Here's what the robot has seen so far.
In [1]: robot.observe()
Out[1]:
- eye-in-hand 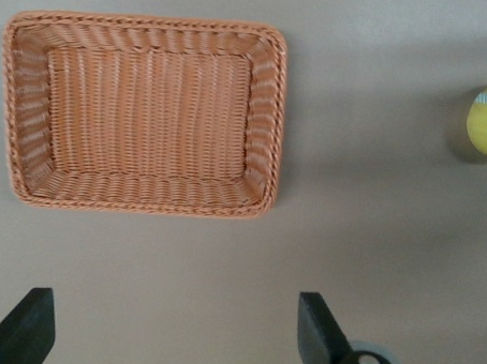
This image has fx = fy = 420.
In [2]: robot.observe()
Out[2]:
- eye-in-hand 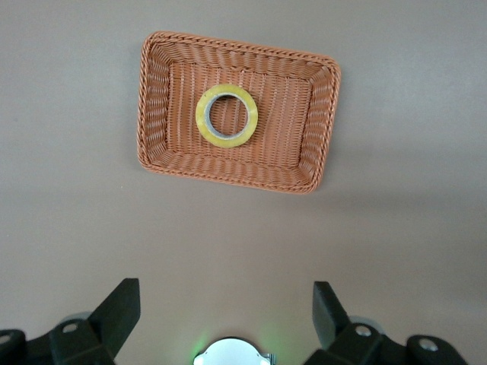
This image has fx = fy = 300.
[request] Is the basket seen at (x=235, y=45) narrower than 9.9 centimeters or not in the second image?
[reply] No
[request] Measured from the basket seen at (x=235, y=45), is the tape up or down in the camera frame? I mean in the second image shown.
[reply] Down
